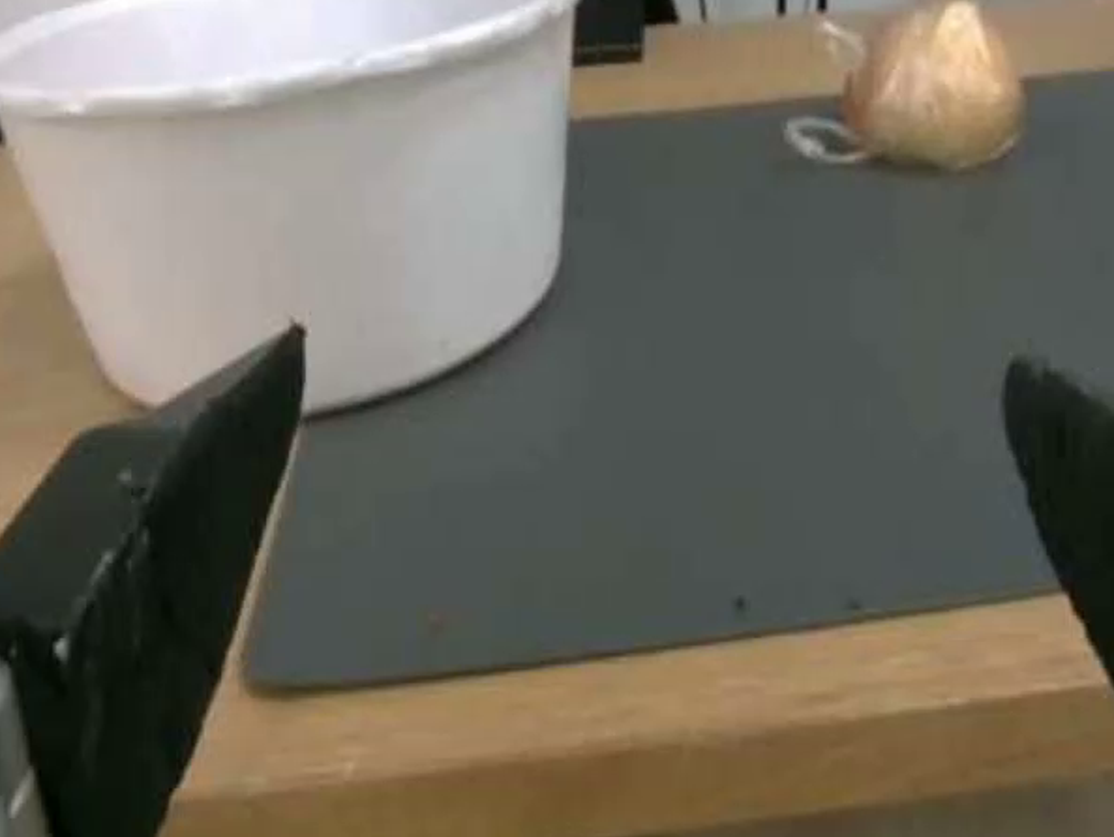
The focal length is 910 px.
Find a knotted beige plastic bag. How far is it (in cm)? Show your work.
Location: (934, 98)
Opposite edges: (788, 126), (1014, 62)
Span in the image = sqrt((1014 - 788)^2 + (126 - 62)^2) = 235 px
Actual span: about 11.3 cm
Distance from the camera = focal length * actual span / span in the image = 910 * 11.3 / 235 = 43.8 cm
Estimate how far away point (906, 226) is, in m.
0.407
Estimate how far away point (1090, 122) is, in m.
0.508
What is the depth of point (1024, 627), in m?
0.215
